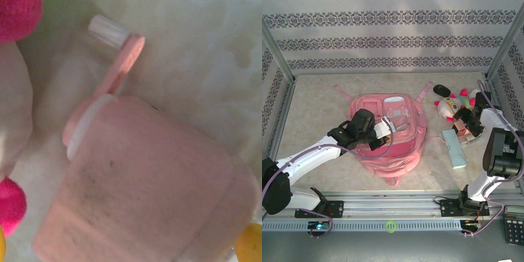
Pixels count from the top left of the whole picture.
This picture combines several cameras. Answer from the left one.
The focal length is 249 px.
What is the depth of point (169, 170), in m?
0.077
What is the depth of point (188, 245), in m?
0.079
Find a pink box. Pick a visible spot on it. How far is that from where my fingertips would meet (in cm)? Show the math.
Where the fingertips would meet: pixel (120, 236), depth ~ 9.3 cm
Pink box: pixel (150, 190), depth ~ 8.0 cm
Forward = object depth - fingertip depth = 8.0 - 9.3 = -1.3 cm
Right of the fingertips ~ 1.0 cm
Down from the fingertips ~ -2.0 cm
Total distance = sqrt(forward**2 + right**2 + down**2) = sqrt((-1.3)**2 + 1.0**2 + (-2.0)**2) = 2.6 cm
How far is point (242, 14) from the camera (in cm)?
11.0
